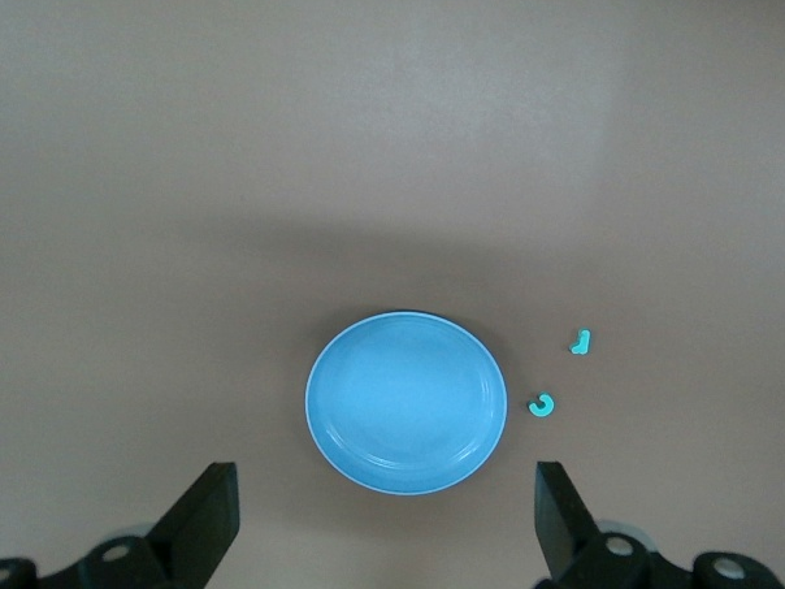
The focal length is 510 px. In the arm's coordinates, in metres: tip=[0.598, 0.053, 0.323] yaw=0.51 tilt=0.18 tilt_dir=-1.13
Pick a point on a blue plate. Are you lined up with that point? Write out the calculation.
Blue plate: pixel (406, 401)
Spot straight below the gripper: (413, 256)
Gap right in the image ≈ -0.010 m
Gap up in the image ≈ -0.149 m
Image right, in the arm's axes = (cos(yaw), sin(yaw)) = (cos(0.51), sin(0.51)) = (0.873, 0.488)
Image up, in the arm's axes = (-sin(yaw), cos(yaw)) = (-0.488, 0.873)
Move = gap right * image right + gap up * image up = -0.010 * (0.873, 0.488) + (-0.149) * (-0.488, 0.873) = (0.064, -0.135) m
New position = tip + move = (0.598, 0.053) + (0.064, -0.135) = (0.662, -0.082) m
Length of the move = sqrt(0.064^2 + (-0.135)^2) = 0.149 m
Lined up (within 0.02 m)? 0.149 >= 0.02, so no
